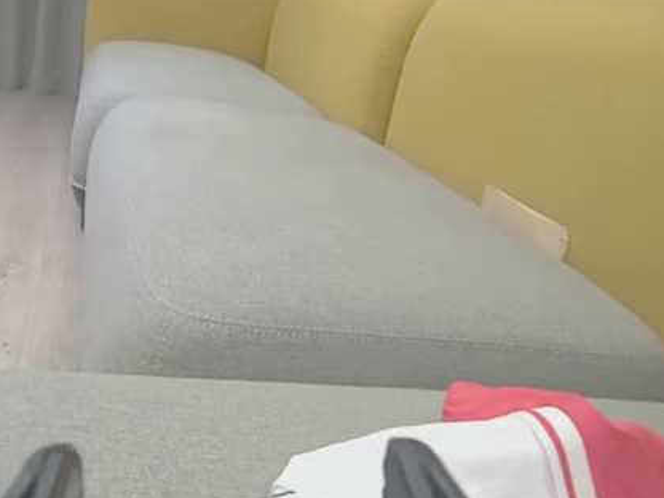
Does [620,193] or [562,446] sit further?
[620,193]

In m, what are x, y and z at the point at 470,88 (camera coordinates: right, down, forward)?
(0.228, -0.264, 1.437)

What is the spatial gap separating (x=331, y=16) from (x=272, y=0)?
0.748m

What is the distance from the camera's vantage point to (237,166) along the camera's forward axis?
3.452ft

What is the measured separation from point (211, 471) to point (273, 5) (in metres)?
2.681

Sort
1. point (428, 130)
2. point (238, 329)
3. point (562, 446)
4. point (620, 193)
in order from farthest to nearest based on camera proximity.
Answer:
point (428, 130)
point (620, 193)
point (238, 329)
point (562, 446)

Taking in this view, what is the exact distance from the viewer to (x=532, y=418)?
0.321m

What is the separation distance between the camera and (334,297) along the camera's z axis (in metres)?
0.708

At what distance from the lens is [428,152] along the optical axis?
1.548m

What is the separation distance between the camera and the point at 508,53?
1.337 metres

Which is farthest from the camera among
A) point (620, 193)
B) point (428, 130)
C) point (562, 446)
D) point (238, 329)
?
point (428, 130)

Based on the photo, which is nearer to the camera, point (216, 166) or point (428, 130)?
point (216, 166)

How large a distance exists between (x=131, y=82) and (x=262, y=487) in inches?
65.16

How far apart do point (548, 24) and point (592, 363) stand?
658 millimetres

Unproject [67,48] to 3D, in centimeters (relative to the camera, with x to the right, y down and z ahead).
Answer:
(-117.5, -88.6, 355.4)

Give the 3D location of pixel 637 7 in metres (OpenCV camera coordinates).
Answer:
(0.382, -0.299, 1.112)

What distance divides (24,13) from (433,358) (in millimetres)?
3310

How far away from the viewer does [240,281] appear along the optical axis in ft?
2.280

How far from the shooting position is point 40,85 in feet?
11.727

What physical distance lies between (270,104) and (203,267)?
117.4 cm

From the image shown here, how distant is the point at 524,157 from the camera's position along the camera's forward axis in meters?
1.235

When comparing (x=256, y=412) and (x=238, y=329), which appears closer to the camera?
(x=256, y=412)

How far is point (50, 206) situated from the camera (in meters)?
1.980
